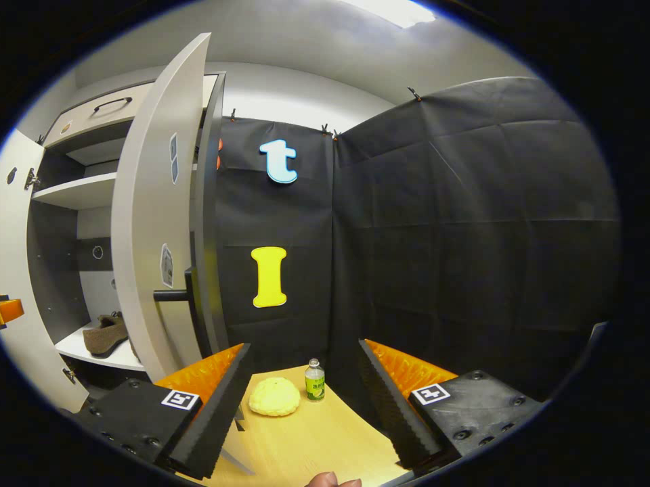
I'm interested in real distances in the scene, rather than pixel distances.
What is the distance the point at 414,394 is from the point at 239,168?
1.09 meters

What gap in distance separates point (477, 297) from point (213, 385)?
72.3 cm

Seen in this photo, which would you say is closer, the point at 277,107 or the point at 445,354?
the point at 445,354

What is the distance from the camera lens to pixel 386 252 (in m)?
0.88

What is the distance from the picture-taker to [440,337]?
630 millimetres

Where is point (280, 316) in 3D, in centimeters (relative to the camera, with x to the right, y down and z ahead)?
(-22.1, 42.4, 103.3)

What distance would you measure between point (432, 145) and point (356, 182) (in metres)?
0.46

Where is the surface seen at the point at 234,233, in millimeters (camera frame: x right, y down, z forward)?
(-411, -53, 926)

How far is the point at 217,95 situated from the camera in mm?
315

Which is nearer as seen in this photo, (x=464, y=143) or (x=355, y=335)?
(x=464, y=143)

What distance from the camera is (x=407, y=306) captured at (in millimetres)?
776

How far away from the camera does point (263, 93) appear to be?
1027 millimetres

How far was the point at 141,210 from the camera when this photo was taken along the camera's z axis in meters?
0.10

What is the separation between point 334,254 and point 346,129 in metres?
0.97

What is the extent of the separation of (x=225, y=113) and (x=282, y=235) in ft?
2.79

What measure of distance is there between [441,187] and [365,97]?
1462 mm

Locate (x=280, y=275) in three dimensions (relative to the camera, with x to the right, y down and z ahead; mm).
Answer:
(-217, 180, 1039)

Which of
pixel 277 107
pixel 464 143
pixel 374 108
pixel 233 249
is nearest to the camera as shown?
pixel 464 143

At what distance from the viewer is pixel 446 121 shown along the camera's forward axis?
1.896 ft

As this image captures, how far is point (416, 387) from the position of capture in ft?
0.24

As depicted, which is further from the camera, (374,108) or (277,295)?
(374,108)

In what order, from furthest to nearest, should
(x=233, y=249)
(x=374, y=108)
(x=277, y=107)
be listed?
(x=374, y=108) > (x=277, y=107) > (x=233, y=249)

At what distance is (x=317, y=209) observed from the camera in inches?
45.00
